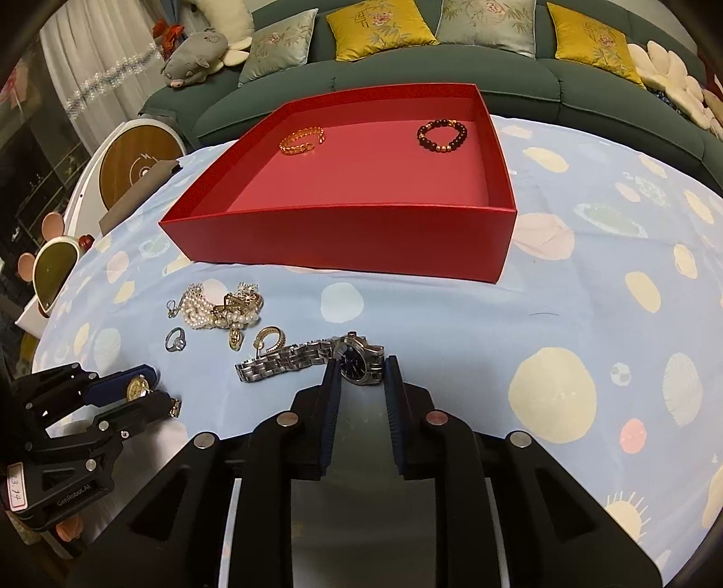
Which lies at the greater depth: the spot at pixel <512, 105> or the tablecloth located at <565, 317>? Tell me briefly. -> The spot at pixel <512, 105> sits farther back.
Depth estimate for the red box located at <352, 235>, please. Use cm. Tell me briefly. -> About 13.6cm.
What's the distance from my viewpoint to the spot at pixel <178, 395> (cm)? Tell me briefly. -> 13.9cm or so.
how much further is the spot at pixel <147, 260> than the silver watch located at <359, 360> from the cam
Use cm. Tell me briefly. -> The gap is 12.2cm.
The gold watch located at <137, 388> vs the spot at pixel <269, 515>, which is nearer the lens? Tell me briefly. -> The spot at pixel <269, 515>, it seems.
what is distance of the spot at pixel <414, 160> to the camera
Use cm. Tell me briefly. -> 22.4cm from the camera.
